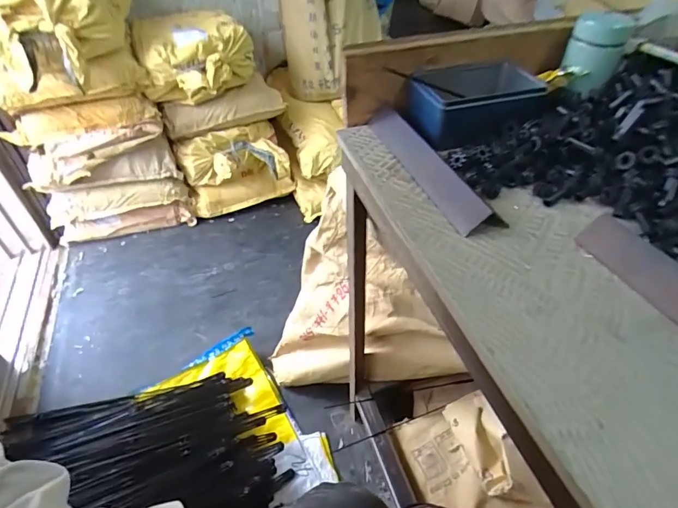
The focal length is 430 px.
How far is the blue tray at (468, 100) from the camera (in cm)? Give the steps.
Endpoints: (406, 114), (547, 92)
Actual span ≈ 17.9 cm
Span in the image = √((547 - 406)² + (114 - 92)²) = 143 px
Distance = focal length × actual span / span in the image = 430 × 17.9 / 143 = 53.8 cm
